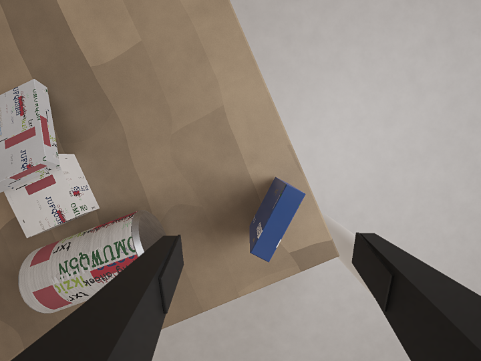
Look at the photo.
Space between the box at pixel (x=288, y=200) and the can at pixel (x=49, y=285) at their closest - 4 in
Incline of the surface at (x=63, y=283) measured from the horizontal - 5 degrees
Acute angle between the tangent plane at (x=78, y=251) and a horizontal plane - 35 degrees
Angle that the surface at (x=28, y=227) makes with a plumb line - 90 degrees
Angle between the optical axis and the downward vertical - 5 degrees
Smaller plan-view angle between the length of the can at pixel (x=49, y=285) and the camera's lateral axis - 21 degrees
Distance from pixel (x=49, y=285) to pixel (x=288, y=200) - 9 in
